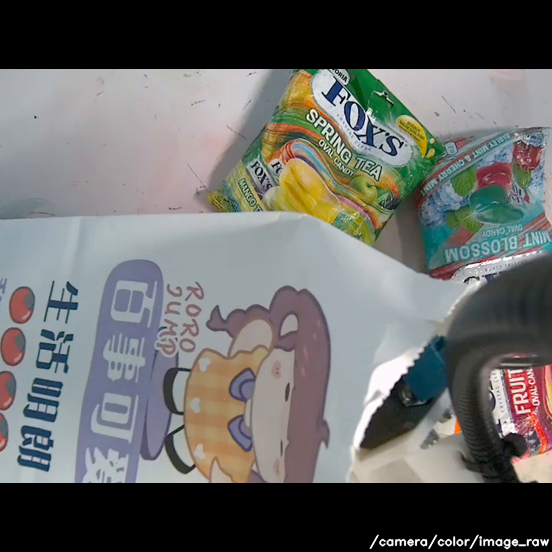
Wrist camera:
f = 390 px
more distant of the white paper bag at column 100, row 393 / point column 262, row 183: point column 262, row 183
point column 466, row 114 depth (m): 0.377
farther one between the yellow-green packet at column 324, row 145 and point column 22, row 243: yellow-green packet at column 324, row 145
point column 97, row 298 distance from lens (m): 0.153
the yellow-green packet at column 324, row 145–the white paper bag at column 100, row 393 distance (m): 0.235
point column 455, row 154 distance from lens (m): 0.327
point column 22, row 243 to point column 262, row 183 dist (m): 0.168
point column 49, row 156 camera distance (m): 0.333
